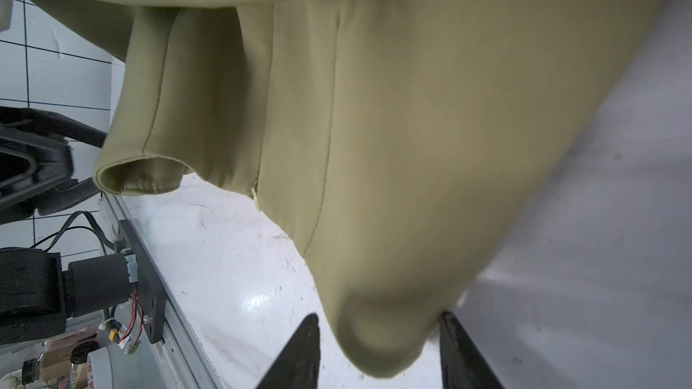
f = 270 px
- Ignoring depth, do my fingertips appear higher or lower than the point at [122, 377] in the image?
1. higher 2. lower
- 1
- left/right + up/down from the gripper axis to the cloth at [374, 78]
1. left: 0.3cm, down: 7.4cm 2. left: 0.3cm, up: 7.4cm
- 2
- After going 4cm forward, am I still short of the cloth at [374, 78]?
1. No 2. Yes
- 1
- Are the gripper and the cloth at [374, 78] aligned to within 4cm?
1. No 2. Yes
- 1
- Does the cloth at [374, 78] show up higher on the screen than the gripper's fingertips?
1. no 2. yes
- 2
